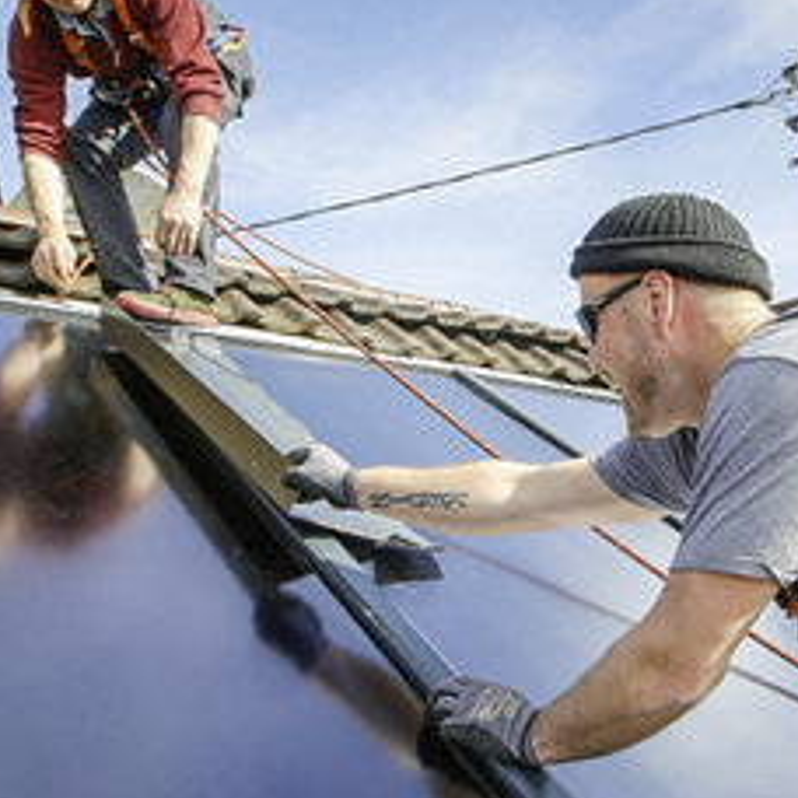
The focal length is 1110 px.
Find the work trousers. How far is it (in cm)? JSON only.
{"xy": [110, 201], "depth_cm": 270.7}
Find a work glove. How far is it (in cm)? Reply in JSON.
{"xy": [484, 719], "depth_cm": 136.4}
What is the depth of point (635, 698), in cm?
130.5
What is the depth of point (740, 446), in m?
1.284
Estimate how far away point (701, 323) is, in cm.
154.3
